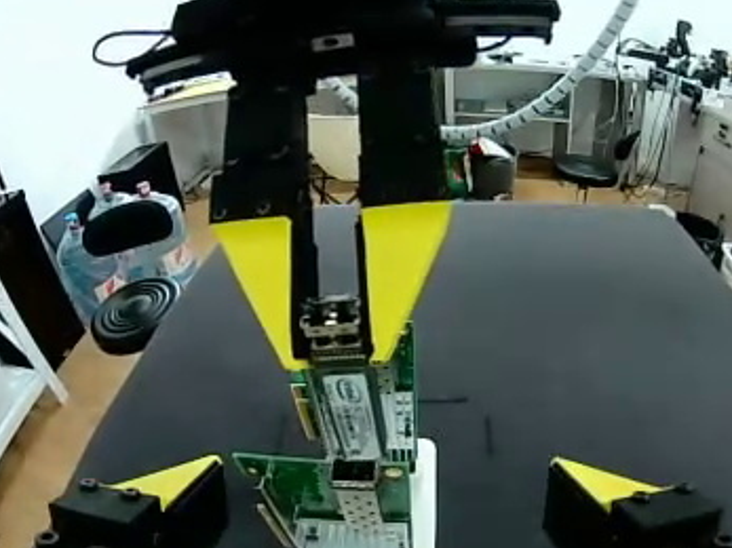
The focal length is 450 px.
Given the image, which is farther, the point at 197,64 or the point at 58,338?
the point at 58,338

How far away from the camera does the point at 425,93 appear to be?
109mm

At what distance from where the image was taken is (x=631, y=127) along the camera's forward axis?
83.87 inches

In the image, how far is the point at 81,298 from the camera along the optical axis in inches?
67.76

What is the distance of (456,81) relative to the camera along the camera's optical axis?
2536 millimetres

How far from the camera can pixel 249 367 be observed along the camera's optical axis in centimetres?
40.1

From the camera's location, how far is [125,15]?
85.75 inches

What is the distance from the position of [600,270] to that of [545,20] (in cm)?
42.9

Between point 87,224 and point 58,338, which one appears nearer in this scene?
point 87,224

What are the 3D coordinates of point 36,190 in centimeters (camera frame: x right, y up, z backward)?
(-165.8, 44.8, -176.2)

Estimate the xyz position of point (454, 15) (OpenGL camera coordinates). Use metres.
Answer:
(0.026, 0.079, -0.116)

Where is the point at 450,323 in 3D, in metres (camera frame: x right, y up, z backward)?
(0.082, -0.048, -0.425)

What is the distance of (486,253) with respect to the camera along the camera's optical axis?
1.719 feet

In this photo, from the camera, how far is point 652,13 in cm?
211.2

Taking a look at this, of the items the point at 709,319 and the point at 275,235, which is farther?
the point at 709,319

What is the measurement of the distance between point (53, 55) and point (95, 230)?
1.40m

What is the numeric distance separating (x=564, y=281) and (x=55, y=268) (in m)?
2.08

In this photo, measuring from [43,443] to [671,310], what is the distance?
180.1cm

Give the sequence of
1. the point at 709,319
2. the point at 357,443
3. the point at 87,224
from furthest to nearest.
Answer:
the point at 87,224 → the point at 709,319 → the point at 357,443

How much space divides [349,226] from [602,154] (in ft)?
8.20

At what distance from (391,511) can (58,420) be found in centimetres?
168.7

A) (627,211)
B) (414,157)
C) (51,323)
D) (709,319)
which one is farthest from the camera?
(51,323)

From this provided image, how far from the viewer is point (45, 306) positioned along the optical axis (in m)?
1.49
